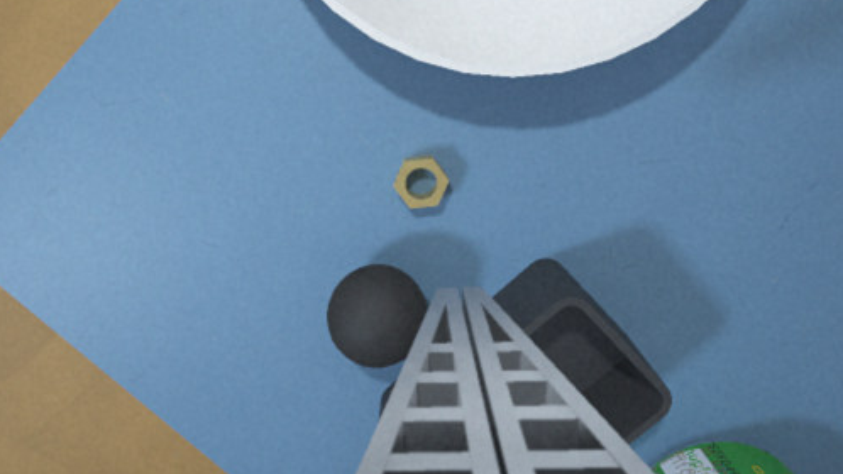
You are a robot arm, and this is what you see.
(1) How much more forward travel do the fingers need to be level with the ball located at x=376, y=315?
A) 51 mm B) 33 mm C) 124 mm D) 79 mm
Solution: D
(2) The nut located at x=413, y=197 is the target. How far do I shift sideways and vertically to align? No need to be exact.
Solution: left by 9 mm; up by 1 mm
(3) What would it take, sideways and vertically, for the arm to point at the ball located at x=376, y=315?
A) left by 23 mm; up by 37 mm B) right by 23 mm; down by 37 mm C) left by 23 mm; down by 37 mm D) right by 23 mm; up by 37 mm
Solution: C
(4) Left of the end effector or right of it, where's the point at x=808, y=149?
A) right B) left
Solution: A
